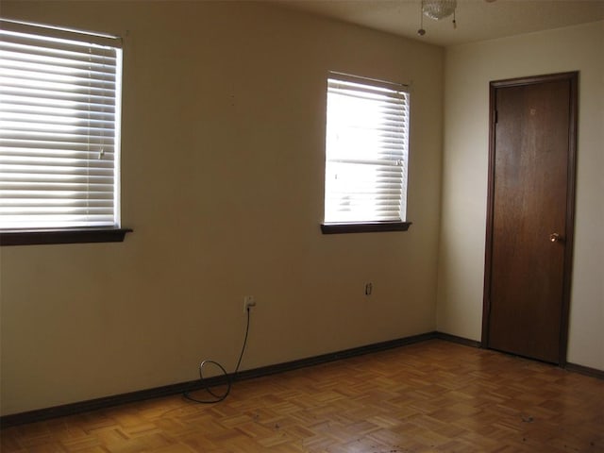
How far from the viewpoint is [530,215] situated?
14.8ft

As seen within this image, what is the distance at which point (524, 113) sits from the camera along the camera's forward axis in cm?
453

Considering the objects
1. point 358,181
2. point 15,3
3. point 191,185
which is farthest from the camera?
point 358,181

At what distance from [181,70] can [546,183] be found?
9.07 feet

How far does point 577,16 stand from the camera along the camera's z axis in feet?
13.2

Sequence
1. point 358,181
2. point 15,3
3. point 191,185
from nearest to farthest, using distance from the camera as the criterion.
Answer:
point 15,3, point 191,185, point 358,181

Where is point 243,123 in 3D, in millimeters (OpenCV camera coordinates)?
(-376, -669, 3814)

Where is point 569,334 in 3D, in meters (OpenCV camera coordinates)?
(1.95, 0.79, 4.30)

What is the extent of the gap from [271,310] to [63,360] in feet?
4.54

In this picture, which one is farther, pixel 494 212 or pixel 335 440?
pixel 494 212

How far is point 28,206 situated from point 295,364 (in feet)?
6.84

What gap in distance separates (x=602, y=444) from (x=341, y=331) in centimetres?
194

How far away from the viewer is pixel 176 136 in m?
3.52

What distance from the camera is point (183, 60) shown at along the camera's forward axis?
11.6 ft

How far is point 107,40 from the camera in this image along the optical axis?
3.25 metres

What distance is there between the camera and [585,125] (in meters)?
4.21

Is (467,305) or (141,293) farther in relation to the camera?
(467,305)

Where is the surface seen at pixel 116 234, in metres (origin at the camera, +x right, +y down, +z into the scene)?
(-1.04, 0.04, 3.30)

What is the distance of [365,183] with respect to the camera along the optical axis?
180 inches

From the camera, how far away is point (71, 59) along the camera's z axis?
3.16 meters

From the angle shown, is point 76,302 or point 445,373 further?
point 445,373

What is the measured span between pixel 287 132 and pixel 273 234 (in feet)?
2.32

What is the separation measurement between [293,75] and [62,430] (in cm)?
260
